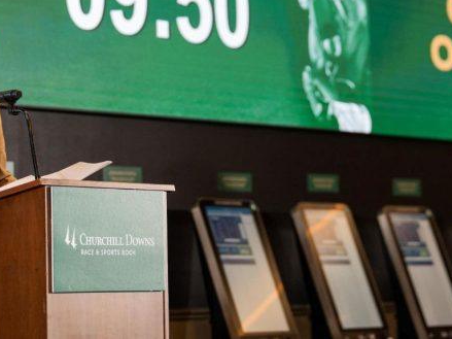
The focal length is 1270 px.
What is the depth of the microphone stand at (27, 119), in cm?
327.9
